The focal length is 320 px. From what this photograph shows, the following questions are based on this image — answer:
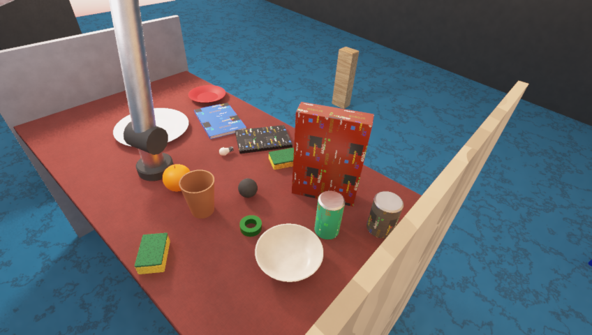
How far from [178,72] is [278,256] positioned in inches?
45.71

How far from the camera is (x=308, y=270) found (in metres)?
0.75

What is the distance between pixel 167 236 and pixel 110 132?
59.9cm

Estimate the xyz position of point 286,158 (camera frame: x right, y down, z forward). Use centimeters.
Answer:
(-3.1, -2.9, 105.0)

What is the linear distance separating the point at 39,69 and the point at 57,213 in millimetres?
869

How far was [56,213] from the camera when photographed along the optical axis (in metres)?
1.68

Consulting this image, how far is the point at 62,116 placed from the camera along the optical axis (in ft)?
4.02

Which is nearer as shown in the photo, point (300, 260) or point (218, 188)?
point (300, 260)

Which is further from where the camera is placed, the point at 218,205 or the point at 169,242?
the point at 218,205

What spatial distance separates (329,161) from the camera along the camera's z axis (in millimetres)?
854

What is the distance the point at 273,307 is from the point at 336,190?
362mm

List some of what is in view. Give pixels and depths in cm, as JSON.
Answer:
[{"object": "book", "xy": [219, 120], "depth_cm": 123.3}, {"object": "sponge", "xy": [152, 253], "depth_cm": 74.5}, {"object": "can", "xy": [384, 214], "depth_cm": 79.2}]

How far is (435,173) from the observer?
81.76 inches

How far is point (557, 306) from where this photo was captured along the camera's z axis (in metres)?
1.42

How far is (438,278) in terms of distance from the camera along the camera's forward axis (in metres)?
1.49

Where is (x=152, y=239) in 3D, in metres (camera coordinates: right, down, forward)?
(-0.348, 0.174, 0.776)

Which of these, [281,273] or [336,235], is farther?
[336,235]

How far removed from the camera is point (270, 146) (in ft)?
3.68
